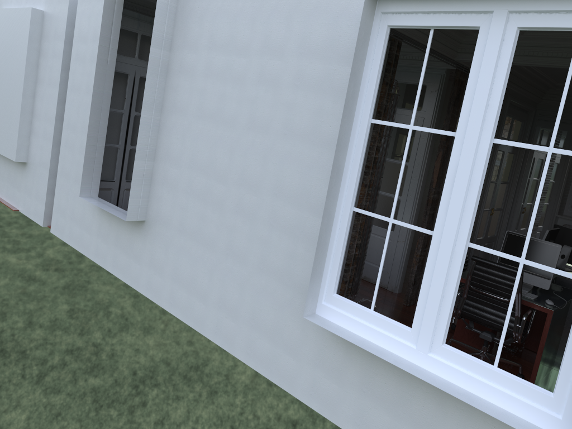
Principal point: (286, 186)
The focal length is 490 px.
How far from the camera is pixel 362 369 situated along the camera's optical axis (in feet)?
10.2

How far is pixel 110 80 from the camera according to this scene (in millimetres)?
5151

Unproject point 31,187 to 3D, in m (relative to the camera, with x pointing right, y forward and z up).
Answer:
(-3.35, 6.51, -0.01)

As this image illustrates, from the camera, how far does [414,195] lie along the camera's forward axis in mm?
5994

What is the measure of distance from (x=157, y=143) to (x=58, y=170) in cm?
208

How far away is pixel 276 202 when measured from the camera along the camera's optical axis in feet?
11.8

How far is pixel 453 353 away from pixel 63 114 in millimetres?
5385

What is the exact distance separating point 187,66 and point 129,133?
2199 mm

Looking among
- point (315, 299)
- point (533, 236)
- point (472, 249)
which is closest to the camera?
point (315, 299)

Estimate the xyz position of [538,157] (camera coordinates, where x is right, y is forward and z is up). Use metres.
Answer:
(4.25, 8.33, 0.50)

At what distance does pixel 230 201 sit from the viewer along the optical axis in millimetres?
3935

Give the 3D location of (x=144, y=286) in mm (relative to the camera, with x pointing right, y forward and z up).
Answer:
(-1352, 4723, -950)

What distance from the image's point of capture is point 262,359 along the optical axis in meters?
3.67

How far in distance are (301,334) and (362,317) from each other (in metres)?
0.63

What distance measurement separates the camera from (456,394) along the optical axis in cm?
247

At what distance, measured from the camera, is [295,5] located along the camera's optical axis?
3527 mm

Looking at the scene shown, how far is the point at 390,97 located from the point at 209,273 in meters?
2.30

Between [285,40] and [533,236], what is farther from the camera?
[533,236]

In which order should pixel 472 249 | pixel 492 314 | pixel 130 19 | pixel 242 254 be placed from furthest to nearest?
pixel 472 249 > pixel 130 19 > pixel 492 314 > pixel 242 254

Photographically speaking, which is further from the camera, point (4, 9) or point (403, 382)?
point (4, 9)

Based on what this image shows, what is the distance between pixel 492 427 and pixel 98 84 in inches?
178

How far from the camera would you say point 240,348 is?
3.83m

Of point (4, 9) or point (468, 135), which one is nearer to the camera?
point (468, 135)
